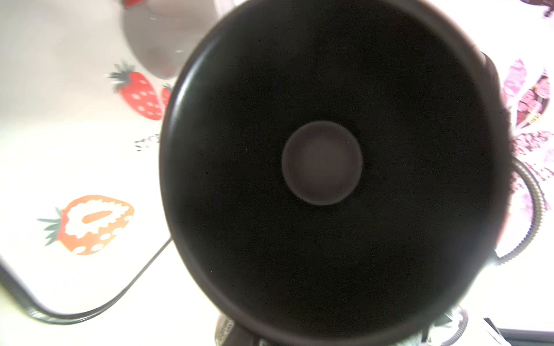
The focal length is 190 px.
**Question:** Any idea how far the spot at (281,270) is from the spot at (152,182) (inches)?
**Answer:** 8.5

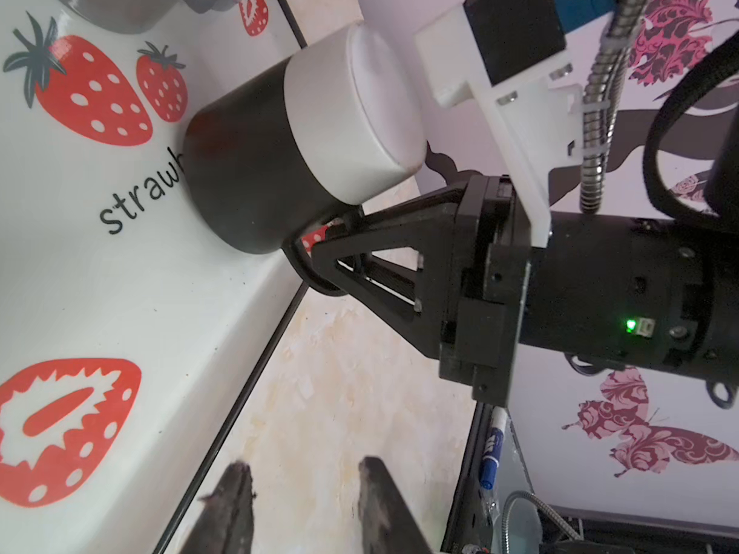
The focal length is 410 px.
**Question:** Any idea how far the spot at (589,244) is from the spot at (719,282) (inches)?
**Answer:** 1.5

